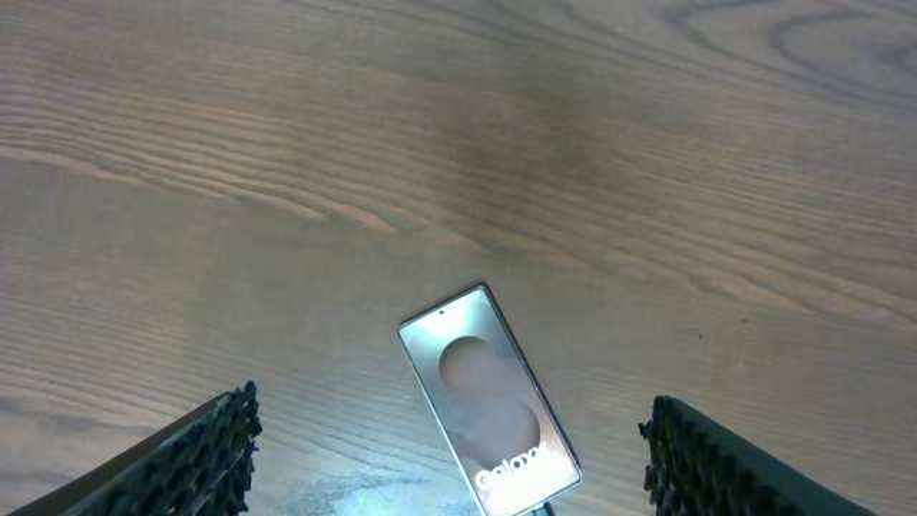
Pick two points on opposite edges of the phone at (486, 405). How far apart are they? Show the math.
Actual size ~ 7.9 cm
Edges: (442, 428), (536, 381)
Size in pixels = sqrt((536 - 442)**2 + (428 - 381)**2) = 105 px
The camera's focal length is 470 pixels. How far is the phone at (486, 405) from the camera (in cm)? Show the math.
Depth = focal length * actual size / size in pixels = 470 * 7.9 / 105 = 35.4 cm
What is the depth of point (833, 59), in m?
0.418
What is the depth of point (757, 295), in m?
0.377
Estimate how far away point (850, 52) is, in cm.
42.0
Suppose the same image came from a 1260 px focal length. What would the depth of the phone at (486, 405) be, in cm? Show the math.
Depth = focal length * actual size / size in pixels = 1260 * 7.9 / 105 = 94.8 cm
